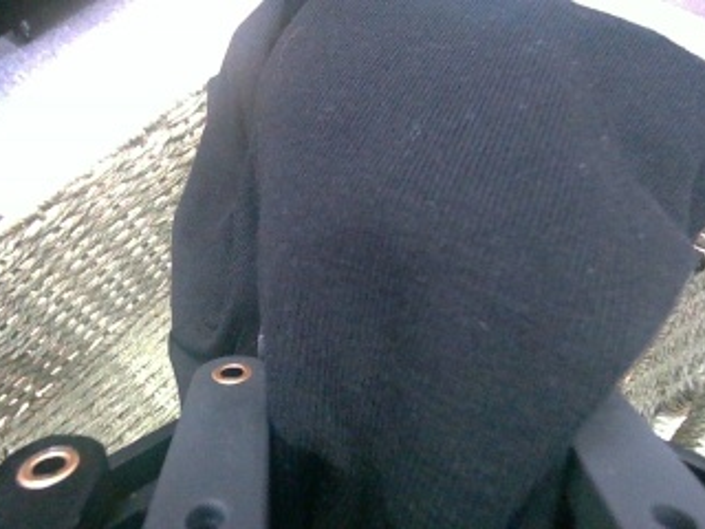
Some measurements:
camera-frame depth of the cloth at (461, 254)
2.5 inches.
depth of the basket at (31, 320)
9.3 inches.
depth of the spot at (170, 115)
9.0 inches.
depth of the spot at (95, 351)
11.3 inches.
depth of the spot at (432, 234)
2.5 inches.
